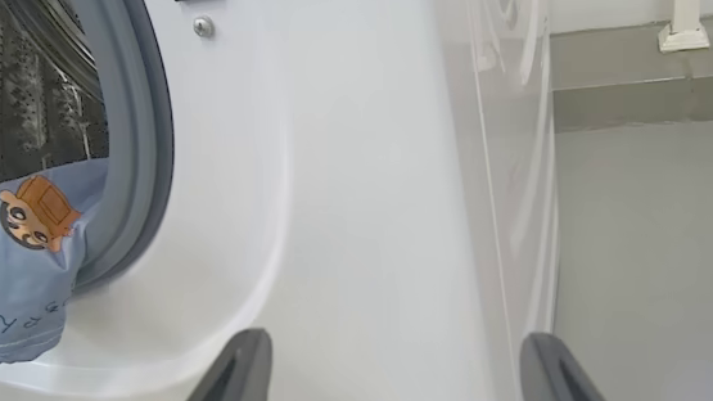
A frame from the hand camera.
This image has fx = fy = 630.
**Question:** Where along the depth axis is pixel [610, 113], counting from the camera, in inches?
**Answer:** 36.7 inches.

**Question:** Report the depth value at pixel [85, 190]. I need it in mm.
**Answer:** 374 millimeters.

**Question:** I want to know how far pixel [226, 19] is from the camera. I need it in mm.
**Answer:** 258 millimeters.

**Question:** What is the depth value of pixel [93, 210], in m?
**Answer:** 0.362 meters.

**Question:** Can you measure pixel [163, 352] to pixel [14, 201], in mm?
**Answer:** 126 millimeters.

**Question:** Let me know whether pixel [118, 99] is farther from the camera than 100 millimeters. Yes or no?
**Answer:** Yes.

